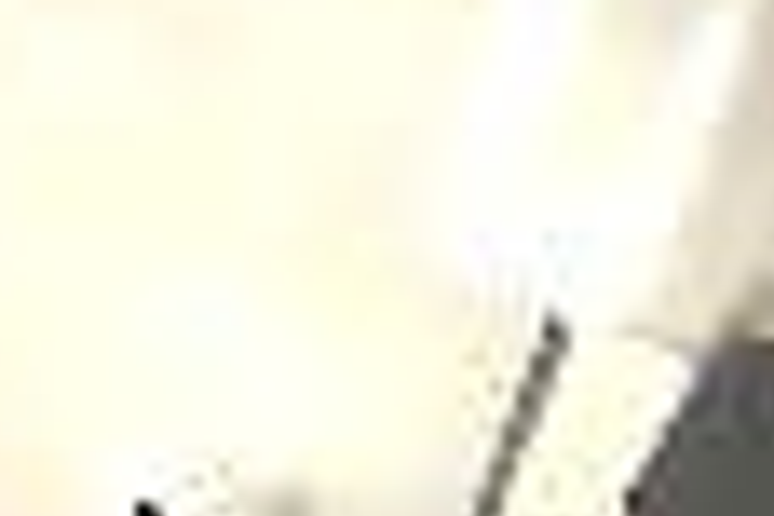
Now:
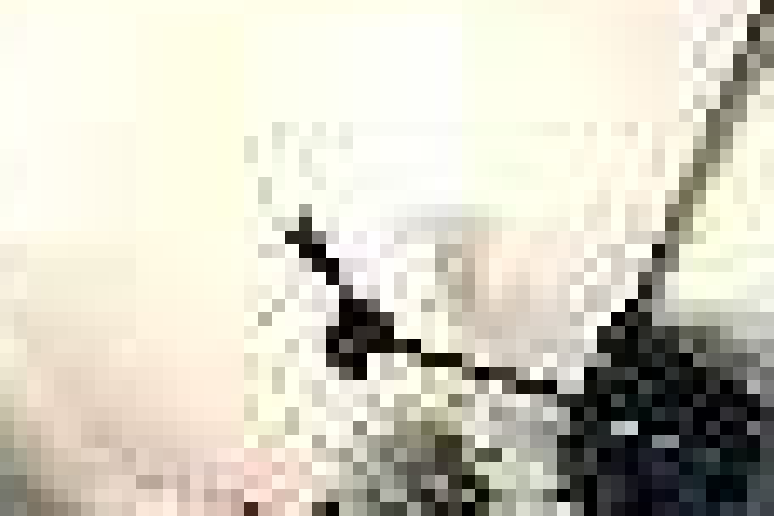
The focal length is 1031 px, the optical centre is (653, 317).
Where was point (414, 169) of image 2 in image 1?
[244, 441]
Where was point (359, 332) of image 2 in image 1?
out of view
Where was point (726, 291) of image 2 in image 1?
out of view
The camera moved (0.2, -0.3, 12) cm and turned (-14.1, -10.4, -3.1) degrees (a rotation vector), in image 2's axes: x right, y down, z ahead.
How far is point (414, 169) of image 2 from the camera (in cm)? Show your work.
Same point in image 1: (244, 441)
Lens distortion: too large to triangulate
Depth ≈ 117.2 cm
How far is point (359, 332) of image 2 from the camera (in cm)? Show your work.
Same point in image 1: out of view, so can't triangulate
Depth ≈ 130.2 cm
